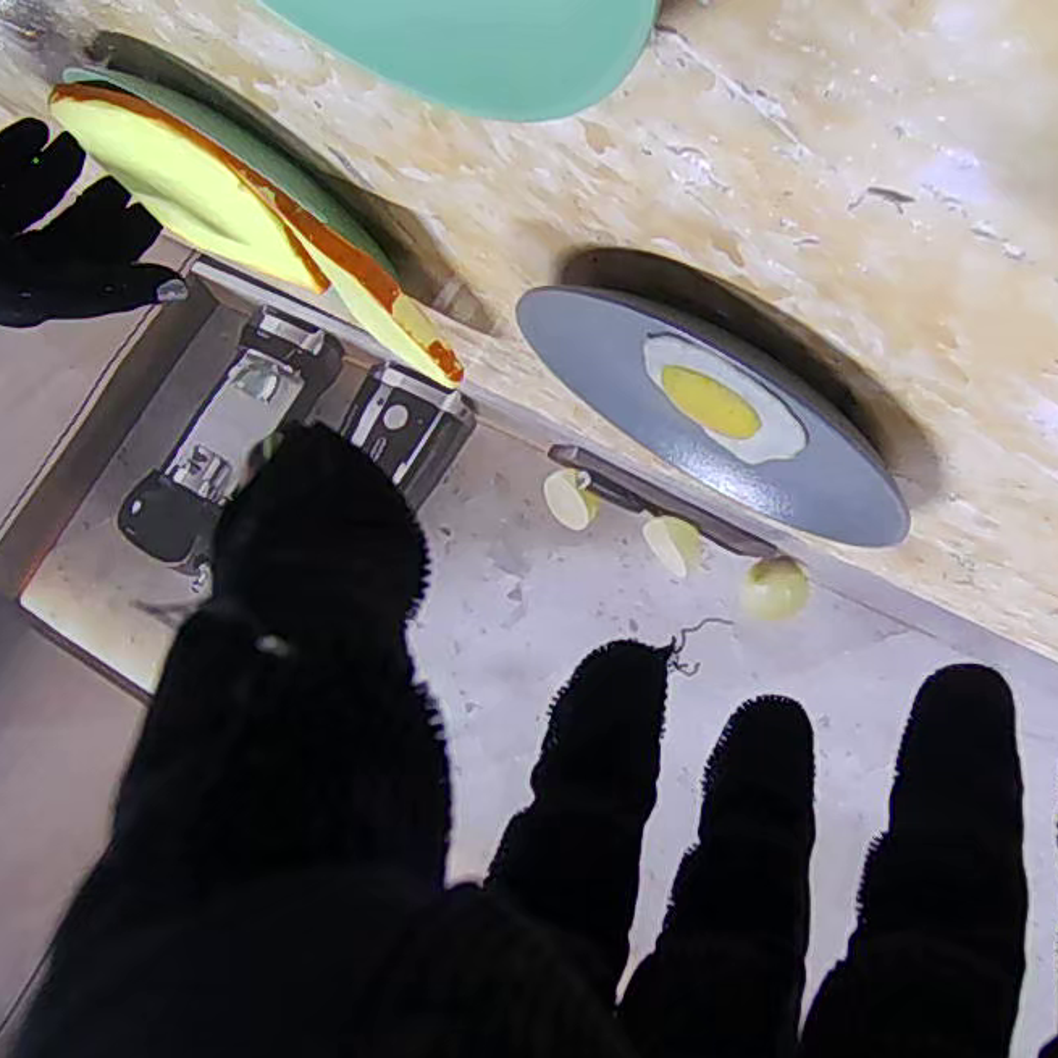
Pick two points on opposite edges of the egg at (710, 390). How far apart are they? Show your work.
Physical size ~ 7.7 cm
Opposite edges: (647, 340), (792, 456)
Size in pixels = sqrt((792 - 647)**2 + (456 - 340)**2) = 186 px
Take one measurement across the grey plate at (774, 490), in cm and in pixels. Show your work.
Physical size ~ 16.7 cm
Opposite edges: (529, 293), (908, 525)
Size in pixels = sqrt((908 - 529)**2 + (525 - 293)**2) = 444 px
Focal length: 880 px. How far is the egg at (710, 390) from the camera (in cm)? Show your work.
Depth = focal length * physical size / size in pixels = 880 * 7.7 / 186 = 36.4 cm
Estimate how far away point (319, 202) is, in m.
0.384
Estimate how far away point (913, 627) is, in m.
0.572
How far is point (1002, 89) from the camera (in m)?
0.153
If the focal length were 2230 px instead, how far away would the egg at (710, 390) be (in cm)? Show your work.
Depth = focal length * physical size / size in pixels = 2230 * 7.7 / 186 = 92.3 cm
